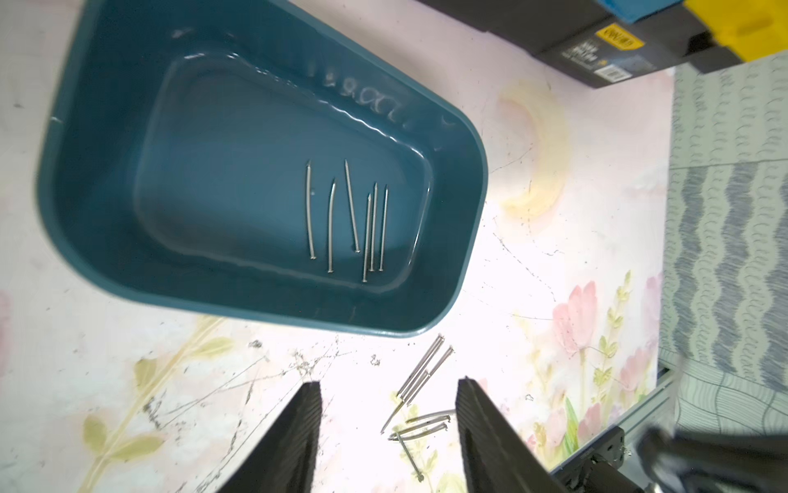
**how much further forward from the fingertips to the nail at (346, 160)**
7.0 inches

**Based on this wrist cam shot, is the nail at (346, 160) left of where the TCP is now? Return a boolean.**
true

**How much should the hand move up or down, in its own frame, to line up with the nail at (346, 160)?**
up 1.5 inches

